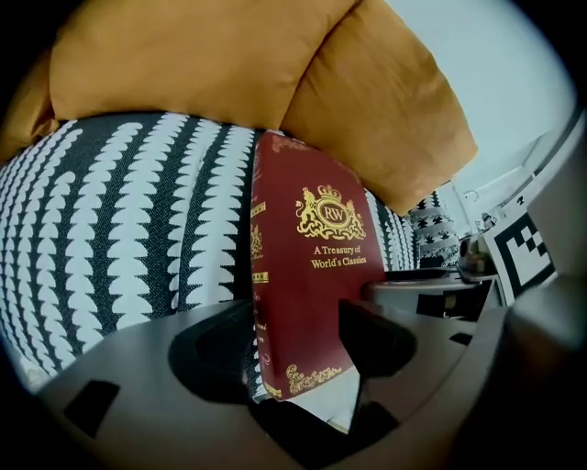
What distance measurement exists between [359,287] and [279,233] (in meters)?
0.10

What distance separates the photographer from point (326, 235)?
13.7 centimetres

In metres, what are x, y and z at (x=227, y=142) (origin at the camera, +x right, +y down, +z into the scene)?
(-0.103, -0.138, 0.178)

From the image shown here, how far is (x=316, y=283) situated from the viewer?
0.12 m

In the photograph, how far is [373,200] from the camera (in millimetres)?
324

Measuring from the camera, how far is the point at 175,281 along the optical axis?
0.10 m

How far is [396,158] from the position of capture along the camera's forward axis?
0.24 metres

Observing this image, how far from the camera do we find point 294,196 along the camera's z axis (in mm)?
131

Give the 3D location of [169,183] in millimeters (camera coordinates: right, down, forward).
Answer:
(-142, -56, 120)

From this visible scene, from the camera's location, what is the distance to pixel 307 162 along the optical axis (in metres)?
0.15

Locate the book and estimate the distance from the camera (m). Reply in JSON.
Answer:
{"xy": [312, 276], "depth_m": 0.115}

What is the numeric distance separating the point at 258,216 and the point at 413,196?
1.377ft

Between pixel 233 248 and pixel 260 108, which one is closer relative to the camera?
pixel 233 248

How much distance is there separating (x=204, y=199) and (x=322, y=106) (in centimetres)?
25.2

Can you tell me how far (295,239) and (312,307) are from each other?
0.194ft

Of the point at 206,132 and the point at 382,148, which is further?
the point at 382,148

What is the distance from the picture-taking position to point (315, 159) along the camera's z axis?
16.4 centimetres
